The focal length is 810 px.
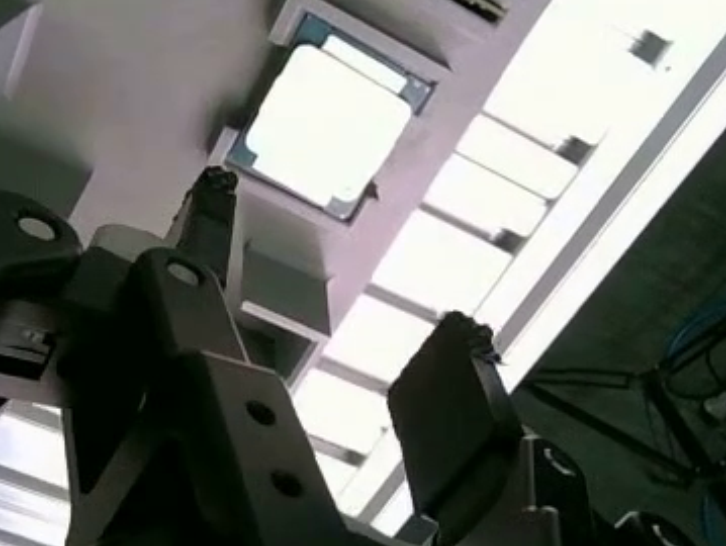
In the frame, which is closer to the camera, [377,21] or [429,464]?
[429,464]

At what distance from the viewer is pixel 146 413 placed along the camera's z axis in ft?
0.299

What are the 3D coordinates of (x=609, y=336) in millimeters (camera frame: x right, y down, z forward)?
(399, 106, 1358)

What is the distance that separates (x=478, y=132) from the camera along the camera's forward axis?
29.0 centimetres

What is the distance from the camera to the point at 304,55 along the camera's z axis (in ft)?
0.818

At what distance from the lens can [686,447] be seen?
1110 mm

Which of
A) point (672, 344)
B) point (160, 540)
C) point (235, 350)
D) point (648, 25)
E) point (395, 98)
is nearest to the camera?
point (160, 540)

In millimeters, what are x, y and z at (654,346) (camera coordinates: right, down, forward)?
(476, 124, 1375)

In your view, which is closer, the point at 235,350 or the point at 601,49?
the point at 235,350

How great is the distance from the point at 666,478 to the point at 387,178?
4.602 ft

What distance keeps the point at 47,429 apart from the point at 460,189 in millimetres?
201

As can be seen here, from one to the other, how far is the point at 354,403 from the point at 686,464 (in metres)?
0.892

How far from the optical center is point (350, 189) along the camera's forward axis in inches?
10.69

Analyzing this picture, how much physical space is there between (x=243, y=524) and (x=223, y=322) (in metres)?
0.038

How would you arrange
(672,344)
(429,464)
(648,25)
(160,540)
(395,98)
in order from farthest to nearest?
1. (672,344)
2. (648,25)
3. (395,98)
4. (429,464)
5. (160,540)

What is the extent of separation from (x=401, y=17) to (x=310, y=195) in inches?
2.46

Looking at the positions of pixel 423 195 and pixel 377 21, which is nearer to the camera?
pixel 377 21

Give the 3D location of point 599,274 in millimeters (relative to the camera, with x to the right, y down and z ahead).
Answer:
(90, 1, 321)

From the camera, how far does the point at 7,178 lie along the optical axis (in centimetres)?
27.0

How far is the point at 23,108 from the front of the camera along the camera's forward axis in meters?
0.263

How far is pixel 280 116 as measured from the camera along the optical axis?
25.7 cm

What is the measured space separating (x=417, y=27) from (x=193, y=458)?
20.9 cm

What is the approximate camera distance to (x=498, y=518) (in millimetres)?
114
